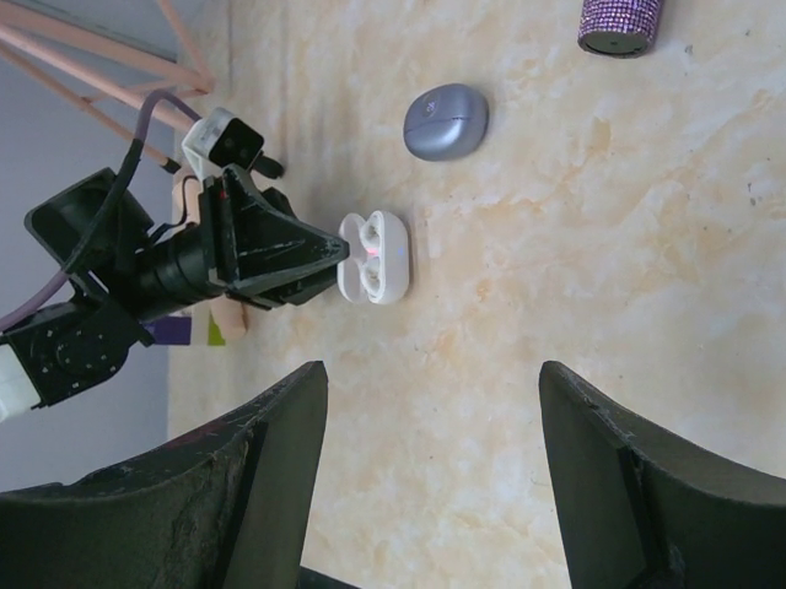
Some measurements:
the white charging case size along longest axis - 6.4 centimeters
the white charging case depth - 38.0 centimeters
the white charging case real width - 4.5 centimeters
